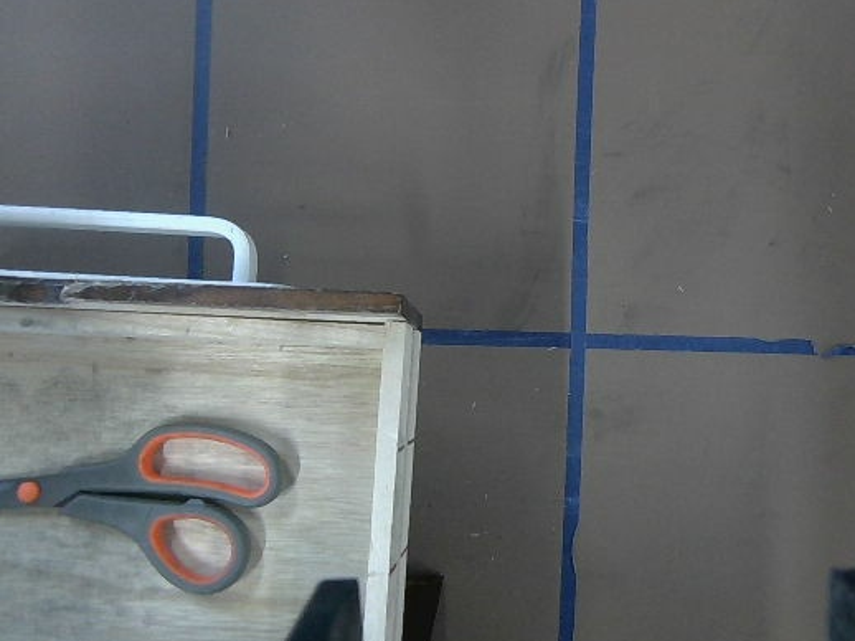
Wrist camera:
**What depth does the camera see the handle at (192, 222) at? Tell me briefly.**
360 mm.

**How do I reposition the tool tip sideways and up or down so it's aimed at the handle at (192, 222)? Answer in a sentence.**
The offset is 172 mm left and 76 mm up.

